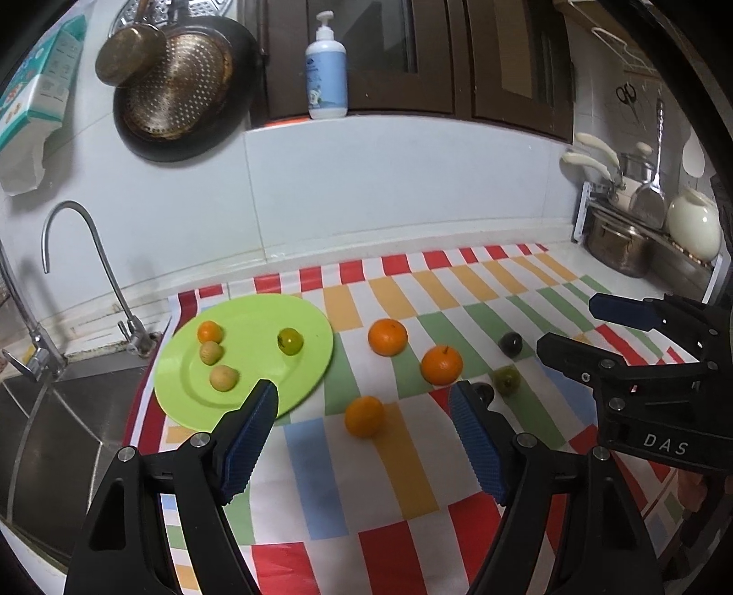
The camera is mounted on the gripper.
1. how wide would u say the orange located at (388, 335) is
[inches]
1.6 in.
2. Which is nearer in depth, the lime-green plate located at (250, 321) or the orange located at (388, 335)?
The orange.
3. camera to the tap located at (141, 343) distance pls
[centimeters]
32.0 cm.
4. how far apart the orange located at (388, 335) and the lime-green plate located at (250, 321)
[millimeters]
187 mm.
